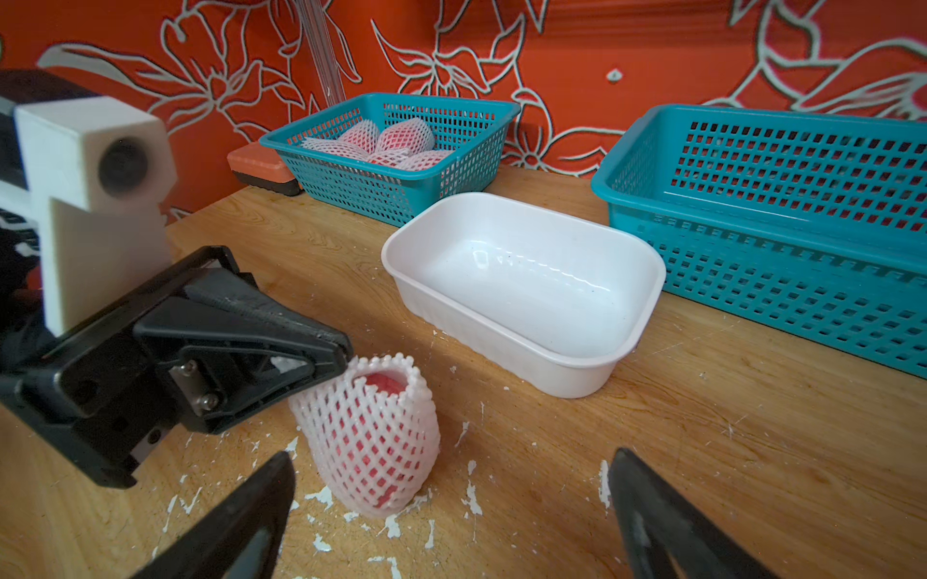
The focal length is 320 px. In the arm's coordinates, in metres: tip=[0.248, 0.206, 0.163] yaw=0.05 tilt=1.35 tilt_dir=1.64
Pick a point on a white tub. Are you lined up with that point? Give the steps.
White tub: at (542, 286)
Where the gripper would land if lowered straight down: below the picture
Error right in the picture ≈ 0.085 m
Error up in the picture ≈ 0.242 m
Picture right, in the arm's axes = (cos(yaw), sin(yaw)) = (cos(0.05), sin(0.05)) = (0.999, 0.050)
Picture up, in the arm's axes = (-sin(yaw), cos(yaw)) = (-0.050, 0.999)
Move = error right × picture right + error up × picture up = 0.085 × (0.999, 0.050) + 0.242 × (-0.050, 0.999) = (0.073, 0.246) m
Target = tip + move = (0.248, 0.206) + (0.073, 0.246) = (0.321, 0.452) m
Length of the move = √(0.073² + 0.246²) = 0.257 m
Lined up (within 0.02 m)? 0.257 ≥ 0.02, so no
